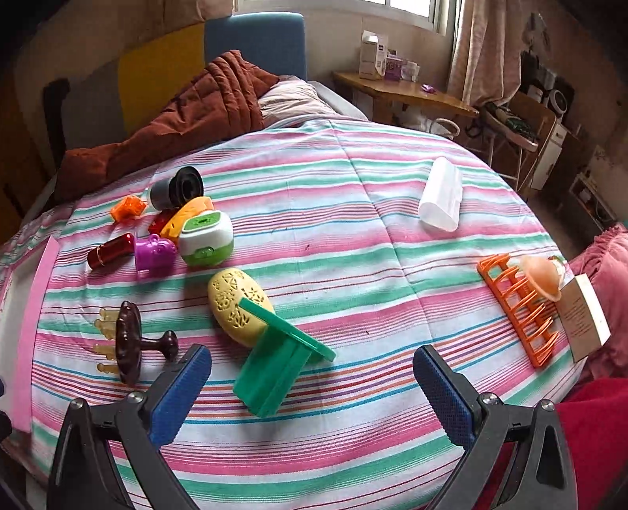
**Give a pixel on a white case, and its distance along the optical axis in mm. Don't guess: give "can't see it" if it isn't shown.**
[440, 195], 266 millimetres

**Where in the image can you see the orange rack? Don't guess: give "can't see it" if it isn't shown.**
[518, 310]

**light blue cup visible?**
no

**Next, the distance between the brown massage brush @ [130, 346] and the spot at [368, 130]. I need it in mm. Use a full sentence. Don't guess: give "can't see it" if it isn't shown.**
Taking depth into account, the brown massage brush @ [130, 346] and the spot at [368, 130] are 501 millimetres apart.

